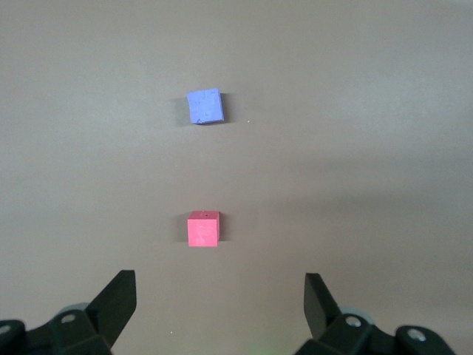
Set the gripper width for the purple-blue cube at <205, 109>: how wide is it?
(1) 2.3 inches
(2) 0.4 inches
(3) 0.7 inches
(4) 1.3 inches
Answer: (1) 2.3 inches
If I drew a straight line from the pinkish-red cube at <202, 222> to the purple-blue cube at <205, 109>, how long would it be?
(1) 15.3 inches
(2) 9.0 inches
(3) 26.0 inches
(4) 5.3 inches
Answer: (2) 9.0 inches
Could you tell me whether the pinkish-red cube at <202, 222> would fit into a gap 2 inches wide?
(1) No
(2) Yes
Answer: (1) No
